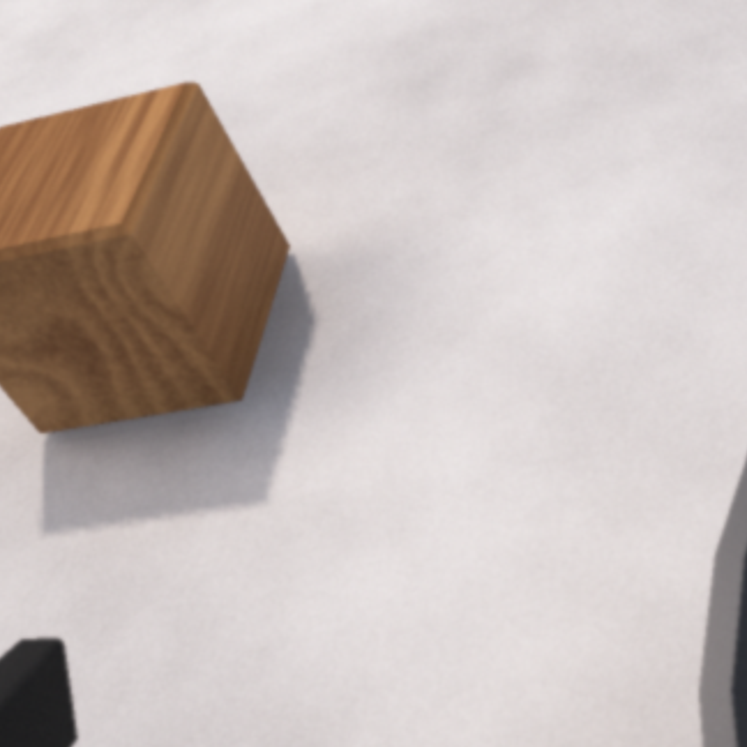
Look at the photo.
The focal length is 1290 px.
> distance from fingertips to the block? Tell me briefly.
About 0.120 meters from the block.
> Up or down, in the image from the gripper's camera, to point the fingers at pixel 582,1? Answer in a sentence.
It has to go up to point at pixel 582,1.
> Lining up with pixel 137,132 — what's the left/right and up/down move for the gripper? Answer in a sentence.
Move 0.067 meters left and 0.045 meters up to align with pixel 137,132.
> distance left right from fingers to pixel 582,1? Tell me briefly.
0.010 meters right.
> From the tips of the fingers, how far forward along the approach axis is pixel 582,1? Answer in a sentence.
I'd say 0.198 meters.
